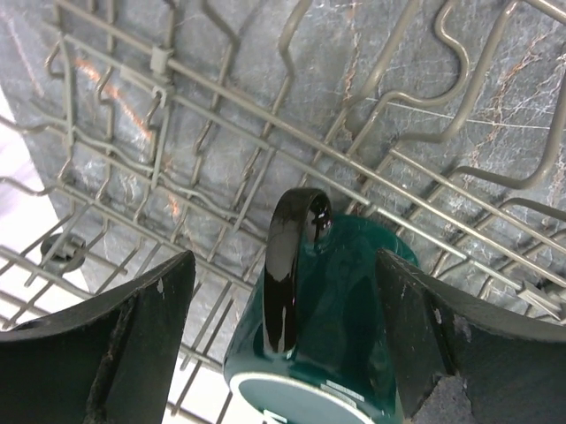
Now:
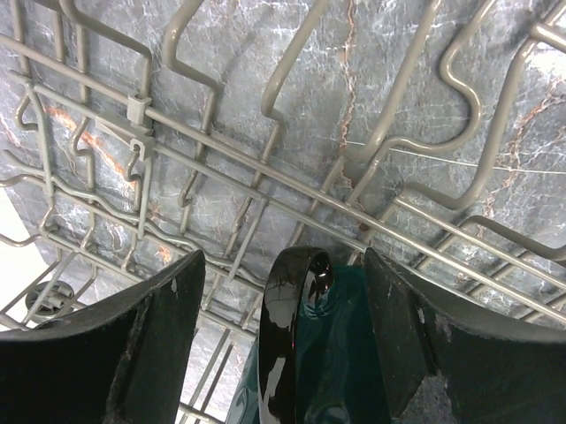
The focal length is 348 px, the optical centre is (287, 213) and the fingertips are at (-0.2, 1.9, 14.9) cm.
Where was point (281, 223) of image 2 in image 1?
[285, 175]
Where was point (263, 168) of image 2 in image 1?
[273, 119]
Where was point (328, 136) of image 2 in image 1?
[333, 90]
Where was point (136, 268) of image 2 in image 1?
[146, 221]
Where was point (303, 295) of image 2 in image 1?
[304, 234]
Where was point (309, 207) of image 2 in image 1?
[312, 159]
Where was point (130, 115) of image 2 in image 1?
[153, 64]
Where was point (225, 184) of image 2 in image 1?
[236, 134]
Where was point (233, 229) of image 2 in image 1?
[241, 180]
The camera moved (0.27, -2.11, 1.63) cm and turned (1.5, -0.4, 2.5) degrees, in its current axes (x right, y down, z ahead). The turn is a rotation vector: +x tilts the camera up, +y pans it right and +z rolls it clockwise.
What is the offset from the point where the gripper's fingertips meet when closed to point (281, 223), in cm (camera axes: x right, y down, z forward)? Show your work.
In image 1: (285, 175)
Lens distortion: small
Without the rotation = (285, 175) rotated by (-1.5, 0.4, -2.5) degrees = (286, 184)
Disparity in y = 184 - 223 = -39 px
Pixels from centre = 184 - 213 = -29 px
Depth = (focal length · move down - pixels from centre · move ahead) / disparity = (348 · (-2.11) - (-29) · 1.63) / (-39) = (-734.28 - (-47.27)) / (-39) = -687.01 / (-39) = 17.6 cm
Right of the camera = (x - centre x) · depth / focal length = (281 - 287) · 17.6 / 348 = -0.3 cm
Down from the camera = (y - centre y) · depth / focal length = (223 - 213) · 17.6 / 348 = 0.5 cm
From the fingertips = (right, down, depth) - fingertips = (-0.3, 0.5, 17.6) - (-0.2, 1.9, 14.9) = (-0.1, -1.4, 2.7) cm
If I closed now, would that point be between the fingertips? no
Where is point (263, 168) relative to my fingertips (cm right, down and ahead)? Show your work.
In image 1: (273, 119)
Lens distortion: small
Without the rotation = (273, 119) rotated by (-1.5, 0.4, -2.5) degrees = (272, 129)
Disparity in y = 129 - 168 = -39 px
Pixels from centre = 129 - 213 = -84 px
Depth = (focal length · move down - pixels from centre · move ahead) / disparity = (348 · (-2.11) - (-84) · 1.63) / (-39) = (-734.28 - (-136.92)) / (-39) = -597.36 / (-39) = 15.3 cm
Right of the camera = (x - centre x) · depth / focal length = (263 - 287) · 15.3 / 348 = -1.1 cm
Down from the camera = (y - centre y) · depth / focal length = (168 - 213) · 15.3 / 348 = -2.0 cm
From the fingertips = (right, down, depth) - fingertips = (-1.1, -2.0, 15.3) - (-0.2, 1.9, 14.9) = (-0.9, -3.9, 0.4) cm
If I closed now, would that point be between the fingertips? no
